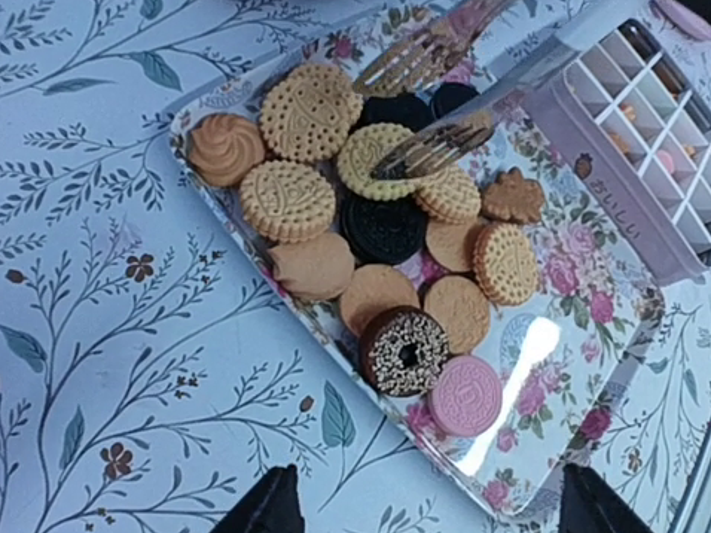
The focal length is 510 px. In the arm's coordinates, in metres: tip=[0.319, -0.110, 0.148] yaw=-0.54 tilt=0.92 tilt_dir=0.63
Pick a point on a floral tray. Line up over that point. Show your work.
Floral tray: at (555, 347)
Spot straight below the gripper: (286, 451)
Error right in the image ≈ 0.161 m
Error up in the image ≈ 0.062 m
Image right, in the arm's axes = (cos(yaw), sin(yaw)) = (cos(-0.54), sin(-0.54)) = (0.858, -0.514)
Image up, in the arm's axes = (-sin(yaw), cos(yaw)) = (0.514, 0.858)
Move = error right * image right + error up * image up = 0.161 * (0.858, -0.514) + 0.062 * (0.514, 0.858) = (0.170, -0.030) m
Goal = tip + move = (0.319, -0.110) + (0.170, -0.030) = (0.489, -0.140) m
Length of the move = sqrt(0.170^2 + (-0.030)^2) = 0.173 m
Lined up to begin with (within 0.02 m)? 0.173 >= 0.02, so no
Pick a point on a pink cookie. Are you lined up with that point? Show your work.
Pink cookie: at (466, 395)
Spot straight below the gripper: (286, 451)
Error right in the image ≈ 0.091 m
Error up in the image ≈ 0.031 m
Image right, in the arm's axes = (cos(yaw), sin(yaw)) = (cos(-0.54), sin(-0.54)) = (0.858, -0.514)
Image up, in the arm's axes = (-sin(yaw), cos(yaw)) = (0.514, 0.858)
Move = error right * image right + error up * image up = 0.091 * (0.858, -0.514) + 0.031 * (0.514, 0.858) = (0.094, -0.020) m
Goal = tip + move = (0.319, -0.110) + (0.094, -0.020) = (0.413, -0.130) m
Length of the move = sqrt(0.094^2 + (-0.020)^2) = 0.096 m
Lined up (within 0.02 m)? 0.096 >= 0.02, so no
